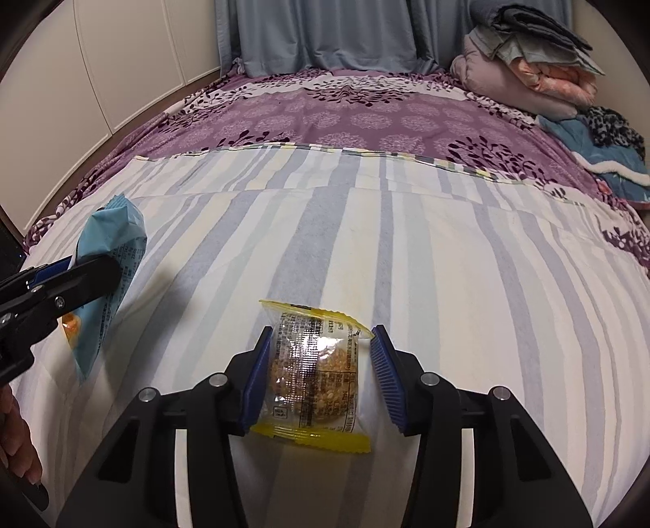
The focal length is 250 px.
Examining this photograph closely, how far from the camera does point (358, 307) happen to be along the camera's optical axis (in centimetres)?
14.6

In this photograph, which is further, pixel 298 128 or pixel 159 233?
pixel 298 128

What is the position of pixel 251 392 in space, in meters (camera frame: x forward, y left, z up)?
(0.075, 0.025, -0.042)

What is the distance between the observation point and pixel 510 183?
34.2 centimetres

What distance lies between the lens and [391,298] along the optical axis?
149 mm

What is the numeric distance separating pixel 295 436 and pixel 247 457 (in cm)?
3.4

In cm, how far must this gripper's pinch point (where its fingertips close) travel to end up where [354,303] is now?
2.9

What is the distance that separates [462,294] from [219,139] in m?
0.583

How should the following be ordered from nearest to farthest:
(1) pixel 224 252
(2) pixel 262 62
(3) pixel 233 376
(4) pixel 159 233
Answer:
(3) pixel 233 376 < (1) pixel 224 252 < (4) pixel 159 233 < (2) pixel 262 62

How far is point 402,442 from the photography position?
0.093 m

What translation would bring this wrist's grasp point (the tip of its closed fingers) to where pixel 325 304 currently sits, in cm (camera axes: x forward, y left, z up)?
(1.9, 0.0, 1.5)

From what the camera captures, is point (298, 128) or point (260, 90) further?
point (260, 90)

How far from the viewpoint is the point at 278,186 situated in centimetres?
31.5

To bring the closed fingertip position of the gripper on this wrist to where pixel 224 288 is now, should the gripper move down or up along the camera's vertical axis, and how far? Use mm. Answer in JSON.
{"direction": "up", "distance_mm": 22}

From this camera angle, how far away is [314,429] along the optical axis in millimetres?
86

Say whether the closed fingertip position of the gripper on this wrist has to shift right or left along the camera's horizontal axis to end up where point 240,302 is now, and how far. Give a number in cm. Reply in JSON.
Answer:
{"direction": "left", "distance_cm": 5.5}

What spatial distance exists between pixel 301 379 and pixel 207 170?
416 millimetres

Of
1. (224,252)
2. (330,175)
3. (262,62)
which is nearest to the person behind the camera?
(224,252)

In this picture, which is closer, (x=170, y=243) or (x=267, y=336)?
(x=267, y=336)

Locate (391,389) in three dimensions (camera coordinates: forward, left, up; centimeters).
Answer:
(8.3, -2.5, -4.5)

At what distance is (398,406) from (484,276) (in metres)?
0.130

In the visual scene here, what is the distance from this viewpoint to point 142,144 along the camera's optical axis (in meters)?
0.582

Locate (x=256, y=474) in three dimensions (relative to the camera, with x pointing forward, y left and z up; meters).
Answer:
(0.085, 0.032, -0.098)

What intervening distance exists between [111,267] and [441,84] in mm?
1143

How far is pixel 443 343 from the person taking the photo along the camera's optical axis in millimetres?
126

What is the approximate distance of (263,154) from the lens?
40.7 cm

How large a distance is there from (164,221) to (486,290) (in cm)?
30.9
